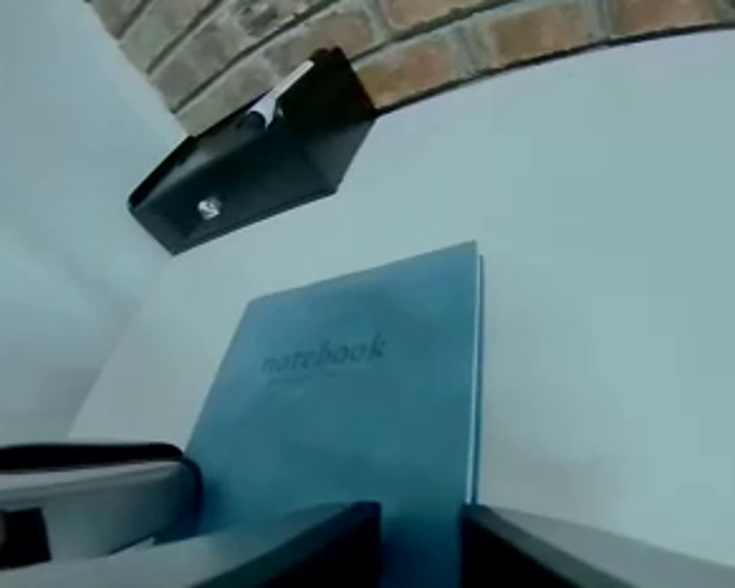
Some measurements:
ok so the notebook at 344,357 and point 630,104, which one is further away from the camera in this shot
Point 630,104
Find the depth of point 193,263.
382 mm
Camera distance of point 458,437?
123 mm
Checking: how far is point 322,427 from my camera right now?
149 mm
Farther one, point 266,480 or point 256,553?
Point 266,480
